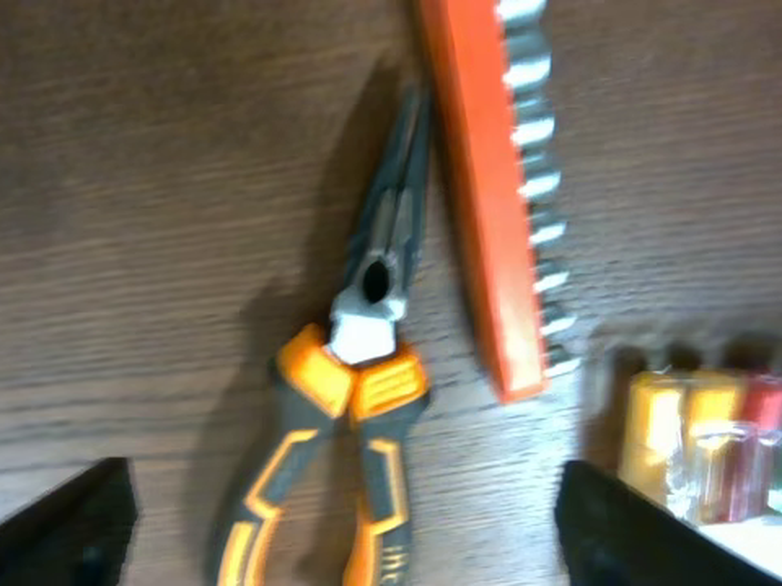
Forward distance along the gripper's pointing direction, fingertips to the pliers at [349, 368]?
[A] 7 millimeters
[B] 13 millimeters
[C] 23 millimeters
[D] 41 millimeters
[D] 41 millimeters
